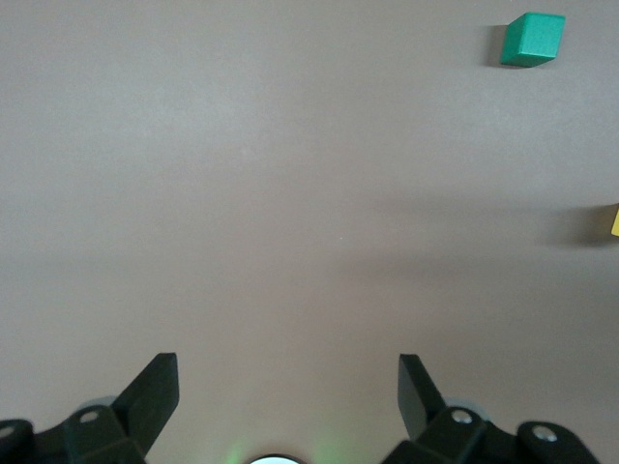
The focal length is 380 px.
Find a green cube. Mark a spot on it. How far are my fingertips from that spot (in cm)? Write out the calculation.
Where the fingertips would meet: pixel (288, 377), depth: about 16.4 cm
Green cube: pixel (534, 36), depth: about 46.2 cm
Forward = object depth - fingertip depth = 46.2 - 16.4 = 29.8 cm
Right of the fingertips: about 28.7 cm
Down from the fingertips: about -31.1 cm
Total distance = sqrt(forward^2 + right^2 + down^2) = sqrt(29.8^2 + 28.7^2 + (-31.1)^2) = 51.8 cm
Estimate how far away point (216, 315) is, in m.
0.607
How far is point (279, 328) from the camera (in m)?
0.610
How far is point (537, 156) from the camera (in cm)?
54.3
